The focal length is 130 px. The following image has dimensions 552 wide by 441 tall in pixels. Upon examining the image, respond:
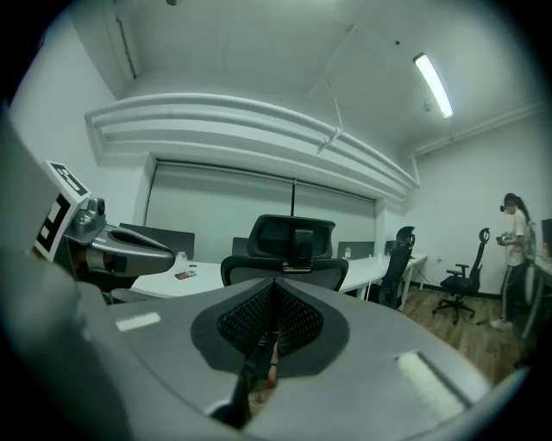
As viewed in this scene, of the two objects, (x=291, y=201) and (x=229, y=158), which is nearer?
(x=229, y=158)

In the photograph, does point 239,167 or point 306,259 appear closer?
point 306,259

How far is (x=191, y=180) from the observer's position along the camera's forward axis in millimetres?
1258

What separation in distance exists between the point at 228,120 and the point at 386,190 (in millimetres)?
2687

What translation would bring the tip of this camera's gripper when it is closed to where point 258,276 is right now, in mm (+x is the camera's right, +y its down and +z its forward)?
(-57, 156, 324)

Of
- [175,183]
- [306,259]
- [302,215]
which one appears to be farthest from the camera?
[302,215]

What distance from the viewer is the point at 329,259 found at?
1.555 ft

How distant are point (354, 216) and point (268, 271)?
76.33 inches

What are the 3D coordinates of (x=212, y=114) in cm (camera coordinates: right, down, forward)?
(-53.1, -85.9, 85.2)

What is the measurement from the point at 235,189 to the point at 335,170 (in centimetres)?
131.9

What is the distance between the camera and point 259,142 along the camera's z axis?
122.6 cm

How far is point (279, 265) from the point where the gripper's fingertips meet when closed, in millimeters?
331

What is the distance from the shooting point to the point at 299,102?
1439 millimetres

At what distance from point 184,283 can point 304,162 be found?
1629mm

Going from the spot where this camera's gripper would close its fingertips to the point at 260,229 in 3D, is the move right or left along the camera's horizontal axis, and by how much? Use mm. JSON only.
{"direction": "left", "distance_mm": 52}

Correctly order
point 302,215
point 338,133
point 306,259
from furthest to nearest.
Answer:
point 302,215 > point 338,133 > point 306,259

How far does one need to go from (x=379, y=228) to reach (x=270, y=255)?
7.670 feet

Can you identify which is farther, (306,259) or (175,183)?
(175,183)

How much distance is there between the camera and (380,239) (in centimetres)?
186.9

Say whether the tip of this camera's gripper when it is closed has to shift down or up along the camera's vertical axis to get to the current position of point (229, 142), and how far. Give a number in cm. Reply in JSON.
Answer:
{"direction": "up", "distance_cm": 82.9}

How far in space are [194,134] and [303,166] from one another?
124.4 centimetres

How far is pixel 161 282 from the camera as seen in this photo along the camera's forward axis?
525 mm

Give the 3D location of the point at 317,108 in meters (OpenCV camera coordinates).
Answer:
(0.594, -1.569, 1.520)

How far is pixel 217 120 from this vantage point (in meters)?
0.898

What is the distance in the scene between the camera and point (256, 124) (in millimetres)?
989

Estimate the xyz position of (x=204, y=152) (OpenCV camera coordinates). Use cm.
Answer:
(-73.2, -65.9, 115.7)

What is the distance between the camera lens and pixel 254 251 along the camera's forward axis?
45.1cm
